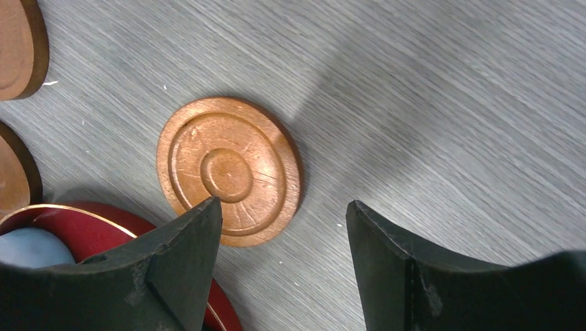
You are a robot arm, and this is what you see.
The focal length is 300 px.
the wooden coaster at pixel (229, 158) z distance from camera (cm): 20.4
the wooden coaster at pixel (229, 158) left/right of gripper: left
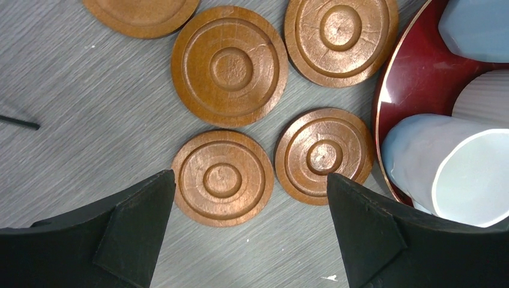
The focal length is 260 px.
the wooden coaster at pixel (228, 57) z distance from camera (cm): 24.3
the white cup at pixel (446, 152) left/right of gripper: right
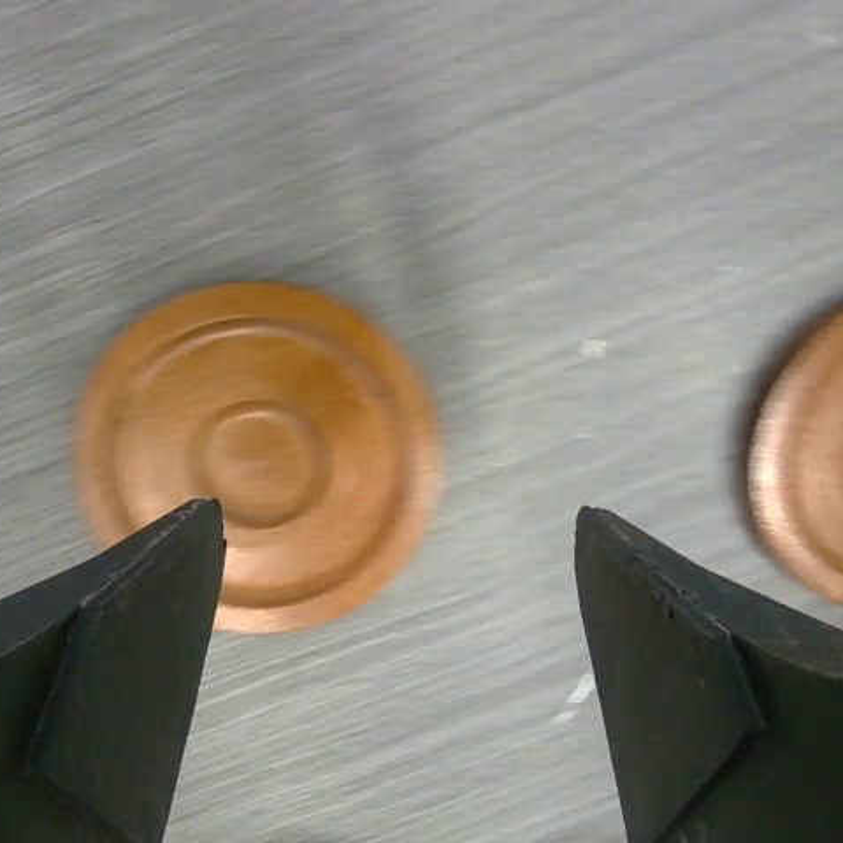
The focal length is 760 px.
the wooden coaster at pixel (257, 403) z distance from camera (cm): 22.6
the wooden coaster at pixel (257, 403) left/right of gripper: left
